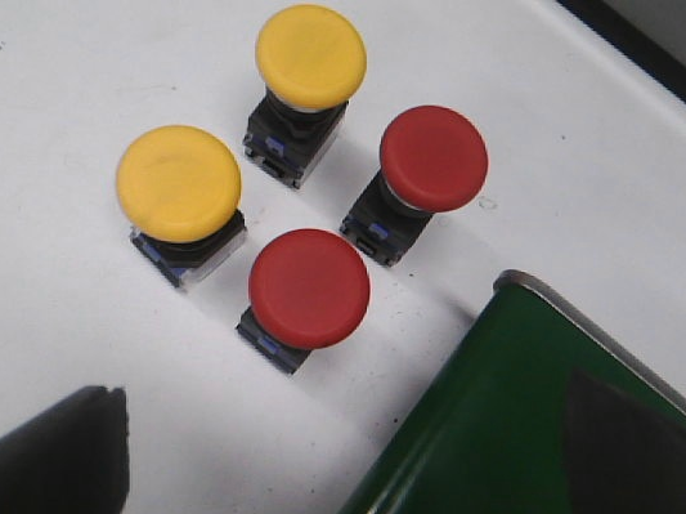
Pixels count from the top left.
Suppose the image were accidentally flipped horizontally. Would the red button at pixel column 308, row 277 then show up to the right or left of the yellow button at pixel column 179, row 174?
Left.
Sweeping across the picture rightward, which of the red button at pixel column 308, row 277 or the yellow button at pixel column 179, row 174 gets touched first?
The yellow button.
